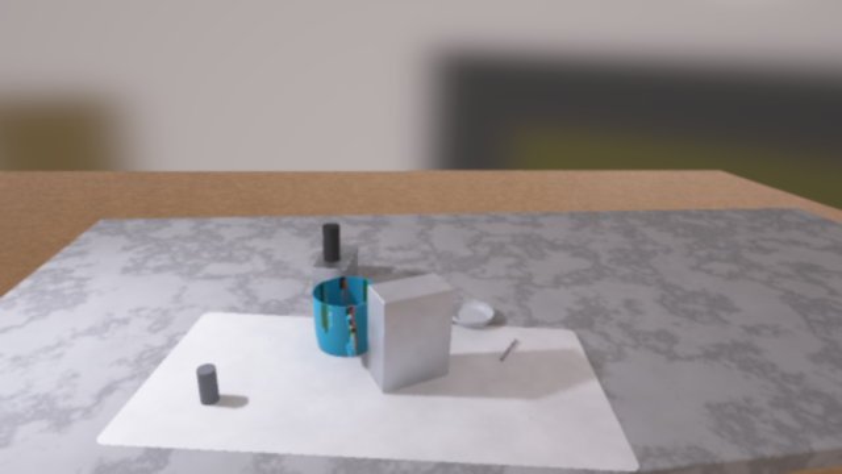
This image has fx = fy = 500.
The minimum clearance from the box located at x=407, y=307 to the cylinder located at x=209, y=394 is 182mm.
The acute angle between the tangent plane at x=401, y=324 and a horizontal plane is 90°.
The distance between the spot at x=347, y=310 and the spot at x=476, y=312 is 244mm.
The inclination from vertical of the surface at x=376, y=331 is 0°.
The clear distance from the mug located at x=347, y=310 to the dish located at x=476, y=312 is 119mm.
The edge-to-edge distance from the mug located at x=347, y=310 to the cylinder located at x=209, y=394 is 142mm.
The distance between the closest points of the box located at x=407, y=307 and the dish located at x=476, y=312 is 85mm.
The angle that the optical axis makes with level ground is 21°.
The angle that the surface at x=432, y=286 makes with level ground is 1°.
